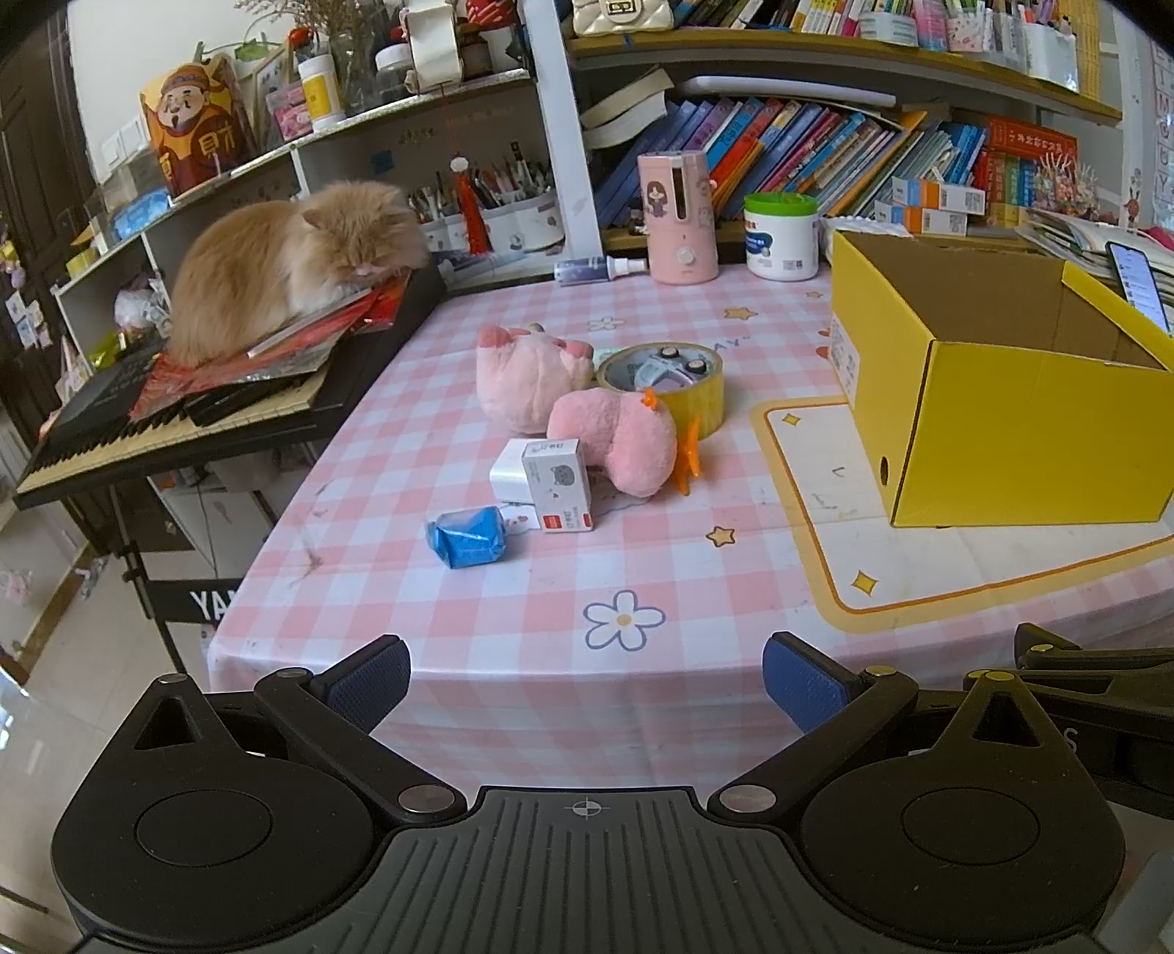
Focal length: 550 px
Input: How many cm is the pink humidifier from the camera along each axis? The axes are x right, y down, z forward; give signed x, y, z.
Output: (10.6, -33.7, 58.2)
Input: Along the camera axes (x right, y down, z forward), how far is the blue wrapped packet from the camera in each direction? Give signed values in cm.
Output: (-6.9, 1.7, 31.1)
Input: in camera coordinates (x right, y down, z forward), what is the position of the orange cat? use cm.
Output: (-37.1, -31.3, 56.7)
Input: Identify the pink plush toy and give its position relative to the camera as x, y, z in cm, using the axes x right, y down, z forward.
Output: (-0.5, -5.5, 31.4)
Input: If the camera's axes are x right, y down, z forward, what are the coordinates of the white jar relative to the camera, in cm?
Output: (23.0, -32.4, 57.3)
